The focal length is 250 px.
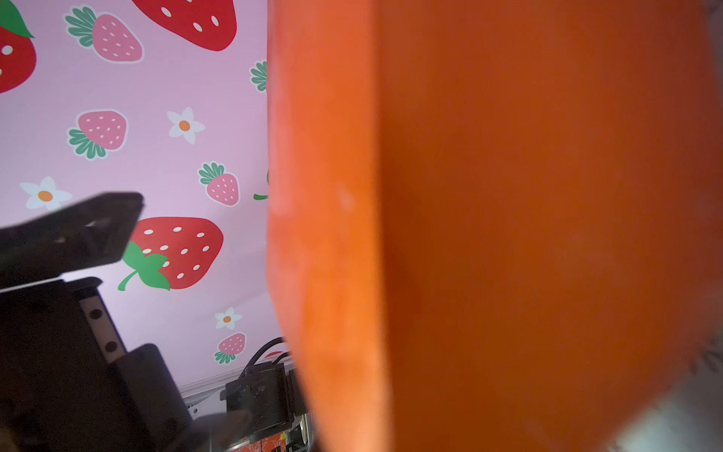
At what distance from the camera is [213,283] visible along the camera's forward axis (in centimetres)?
61.4

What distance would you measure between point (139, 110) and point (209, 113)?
0.12 m

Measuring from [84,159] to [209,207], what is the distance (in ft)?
0.70

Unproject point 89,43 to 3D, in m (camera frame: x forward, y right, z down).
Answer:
(0.422, -0.449, -0.278)

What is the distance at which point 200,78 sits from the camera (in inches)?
19.41

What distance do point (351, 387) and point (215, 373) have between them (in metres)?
0.76

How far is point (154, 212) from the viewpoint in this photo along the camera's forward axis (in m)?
0.53

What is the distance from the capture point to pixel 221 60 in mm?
498

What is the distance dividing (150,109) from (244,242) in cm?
30.3

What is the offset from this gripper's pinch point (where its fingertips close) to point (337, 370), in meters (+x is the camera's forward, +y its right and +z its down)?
(0.027, -0.010, 0.017)

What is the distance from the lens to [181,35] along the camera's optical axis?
0.46 metres

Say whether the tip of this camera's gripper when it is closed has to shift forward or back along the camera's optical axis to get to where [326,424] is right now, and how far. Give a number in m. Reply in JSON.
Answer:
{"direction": "back", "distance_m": 0.033}

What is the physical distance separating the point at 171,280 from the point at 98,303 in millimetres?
563

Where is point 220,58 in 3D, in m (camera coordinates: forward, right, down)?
(0.496, -0.268, -0.299)

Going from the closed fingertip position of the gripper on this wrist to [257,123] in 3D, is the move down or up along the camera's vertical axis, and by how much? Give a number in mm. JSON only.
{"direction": "up", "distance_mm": 251}

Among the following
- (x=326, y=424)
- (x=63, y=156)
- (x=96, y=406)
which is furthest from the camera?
(x=63, y=156)

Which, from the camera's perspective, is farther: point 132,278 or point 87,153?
point 132,278

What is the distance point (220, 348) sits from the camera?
2.194 feet

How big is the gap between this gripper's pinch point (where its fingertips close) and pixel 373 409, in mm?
30

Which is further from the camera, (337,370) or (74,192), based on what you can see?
(74,192)

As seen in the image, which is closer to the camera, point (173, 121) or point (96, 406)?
point (96, 406)

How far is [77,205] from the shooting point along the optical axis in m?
0.11

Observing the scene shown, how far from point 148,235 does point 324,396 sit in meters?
0.59

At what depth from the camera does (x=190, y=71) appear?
1.586 feet

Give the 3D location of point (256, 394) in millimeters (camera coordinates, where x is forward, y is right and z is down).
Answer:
(339, -135, 216)

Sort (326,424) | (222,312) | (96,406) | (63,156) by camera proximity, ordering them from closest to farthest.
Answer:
(326,424)
(96,406)
(63,156)
(222,312)

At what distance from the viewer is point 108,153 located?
0.47 metres
